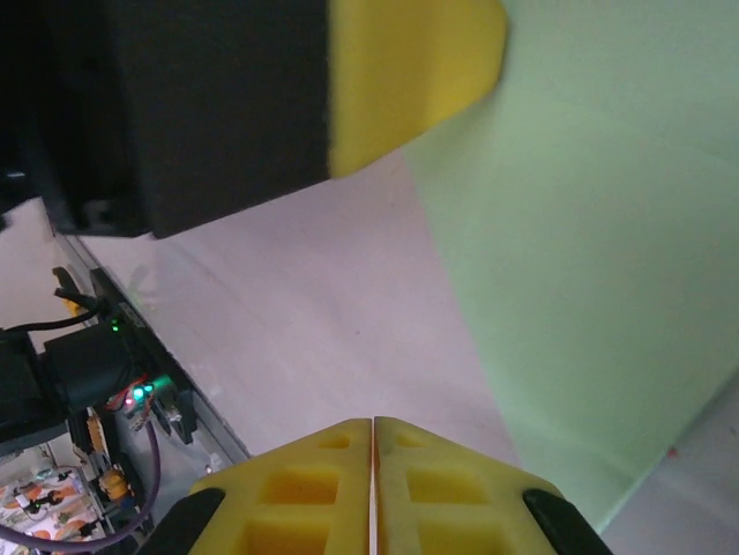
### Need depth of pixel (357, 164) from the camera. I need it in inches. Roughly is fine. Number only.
3

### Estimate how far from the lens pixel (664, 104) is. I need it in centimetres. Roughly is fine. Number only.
7

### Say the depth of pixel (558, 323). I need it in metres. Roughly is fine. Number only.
0.09

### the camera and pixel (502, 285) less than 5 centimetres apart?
No

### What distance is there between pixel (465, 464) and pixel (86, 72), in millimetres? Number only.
85

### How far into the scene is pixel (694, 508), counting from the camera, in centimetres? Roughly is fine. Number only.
9

